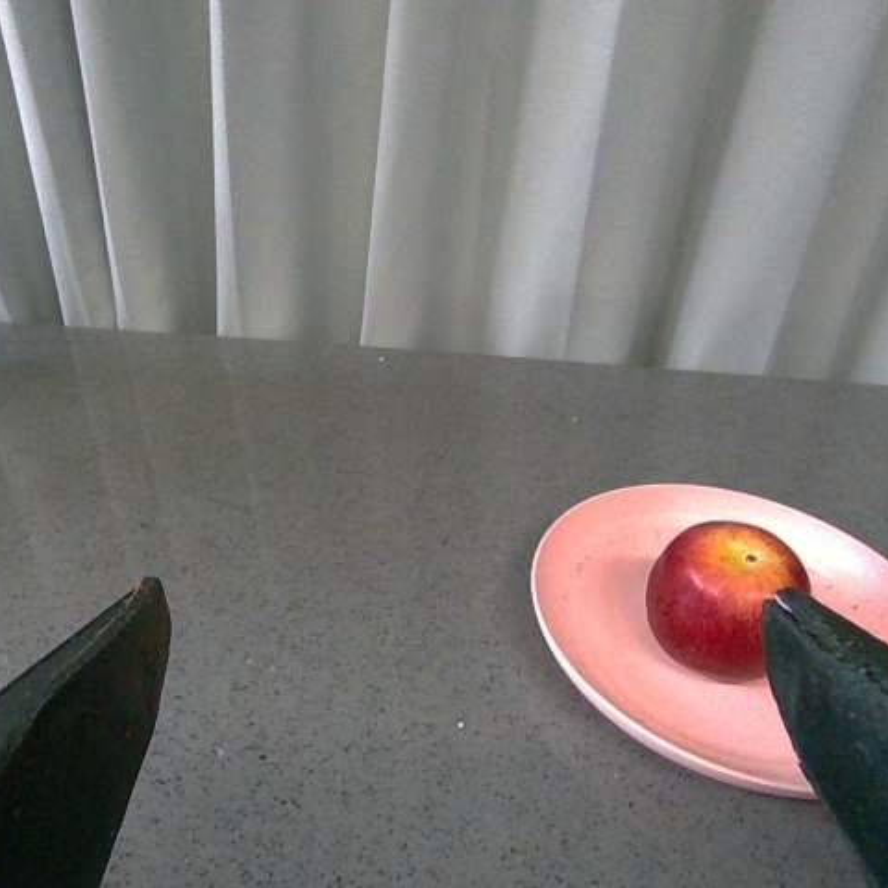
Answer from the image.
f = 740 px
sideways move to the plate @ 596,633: right: 10.6 cm
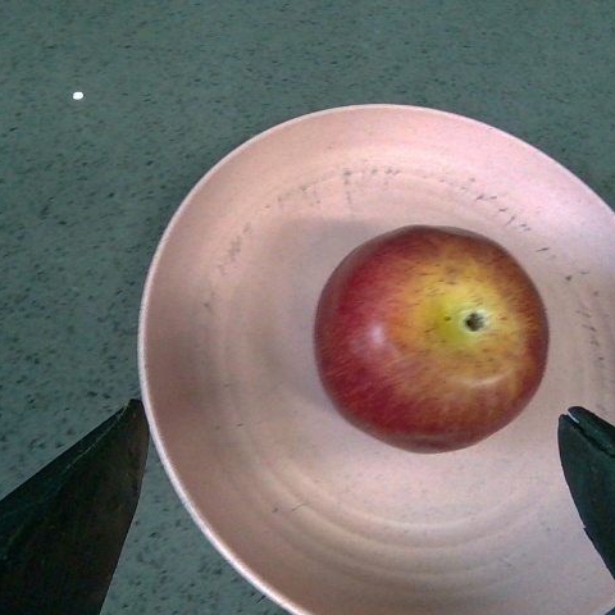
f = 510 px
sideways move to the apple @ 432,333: right: 3.0 cm
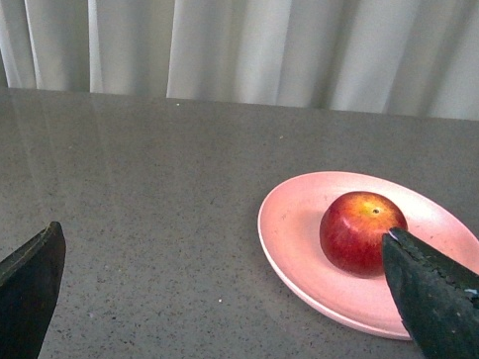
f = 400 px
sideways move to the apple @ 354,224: right: 14.9 cm
